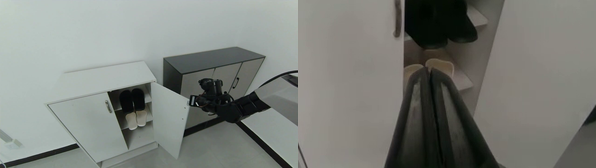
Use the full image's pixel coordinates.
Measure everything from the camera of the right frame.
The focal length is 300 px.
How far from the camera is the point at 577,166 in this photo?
1.025m

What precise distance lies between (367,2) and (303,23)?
0.305 ft

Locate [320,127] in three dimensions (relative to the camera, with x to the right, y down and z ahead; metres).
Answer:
(-0.233, 0.078, 0.519)

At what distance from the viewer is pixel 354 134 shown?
58.1 cm

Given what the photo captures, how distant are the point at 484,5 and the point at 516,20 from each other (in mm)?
97

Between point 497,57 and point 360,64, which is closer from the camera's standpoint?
point 360,64

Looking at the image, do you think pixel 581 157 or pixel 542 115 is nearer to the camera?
pixel 542 115

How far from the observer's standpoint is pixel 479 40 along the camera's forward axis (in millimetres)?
690

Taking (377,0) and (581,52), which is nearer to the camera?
(377,0)

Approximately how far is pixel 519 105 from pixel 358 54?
0.389m

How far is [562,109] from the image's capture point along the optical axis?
0.649 metres

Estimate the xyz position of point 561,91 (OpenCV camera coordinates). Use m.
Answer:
(0.221, 0.015, 0.623)

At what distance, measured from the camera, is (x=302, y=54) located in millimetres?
410

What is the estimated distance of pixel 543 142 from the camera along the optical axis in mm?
726

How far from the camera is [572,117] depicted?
0.649 metres

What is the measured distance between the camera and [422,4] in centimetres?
62.2

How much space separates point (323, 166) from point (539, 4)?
0.523 m
